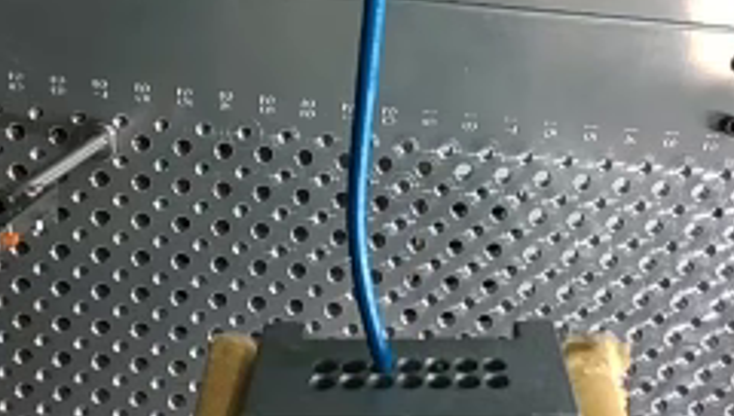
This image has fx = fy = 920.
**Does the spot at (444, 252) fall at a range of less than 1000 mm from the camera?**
Yes.

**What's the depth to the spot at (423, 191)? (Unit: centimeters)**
Roughly 46.1 cm.

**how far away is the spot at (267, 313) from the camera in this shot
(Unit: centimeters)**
Roughly 48.2 cm.

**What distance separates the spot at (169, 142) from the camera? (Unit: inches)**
Roughly 18.0 in.

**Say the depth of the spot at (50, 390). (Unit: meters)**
Roughly 0.496 m.

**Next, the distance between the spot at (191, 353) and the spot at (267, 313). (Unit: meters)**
Roughly 0.048 m.

